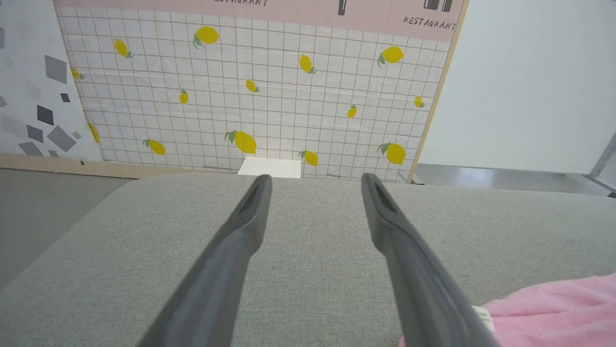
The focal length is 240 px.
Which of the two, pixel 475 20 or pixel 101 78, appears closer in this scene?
pixel 101 78

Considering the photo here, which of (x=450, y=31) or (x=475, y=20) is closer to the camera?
(x=450, y=31)

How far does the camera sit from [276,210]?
1.091 ft

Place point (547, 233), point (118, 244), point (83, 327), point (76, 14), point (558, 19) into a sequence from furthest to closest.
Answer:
point (558, 19) → point (76, 14) → point (547, 233) → point (118, 244) → point (83, 327)

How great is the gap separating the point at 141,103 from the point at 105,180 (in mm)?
414

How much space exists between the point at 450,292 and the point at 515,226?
1.320 ft

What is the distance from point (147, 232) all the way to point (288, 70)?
0.650 m

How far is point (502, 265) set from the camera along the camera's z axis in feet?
0.882

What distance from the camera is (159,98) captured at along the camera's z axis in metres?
0.813

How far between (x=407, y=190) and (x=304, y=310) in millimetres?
291

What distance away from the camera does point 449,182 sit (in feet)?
3.913

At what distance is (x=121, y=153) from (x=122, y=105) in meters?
0.212

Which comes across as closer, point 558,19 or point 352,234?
point 352,234

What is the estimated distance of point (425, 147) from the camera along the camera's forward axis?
3.652ft

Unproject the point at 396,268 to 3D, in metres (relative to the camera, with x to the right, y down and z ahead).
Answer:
(0.027, 0.031, 0.070)

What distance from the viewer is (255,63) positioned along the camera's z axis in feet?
2.522

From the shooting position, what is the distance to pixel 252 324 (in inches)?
7.78

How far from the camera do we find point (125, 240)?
27.5cm

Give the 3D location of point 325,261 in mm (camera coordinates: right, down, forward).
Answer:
(21, 107, 259)

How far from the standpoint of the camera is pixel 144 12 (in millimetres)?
688

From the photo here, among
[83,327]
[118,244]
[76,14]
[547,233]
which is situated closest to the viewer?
[83,327]

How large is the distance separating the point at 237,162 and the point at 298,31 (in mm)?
526

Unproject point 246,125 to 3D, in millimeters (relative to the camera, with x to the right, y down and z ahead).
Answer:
(-222, -147, 871)
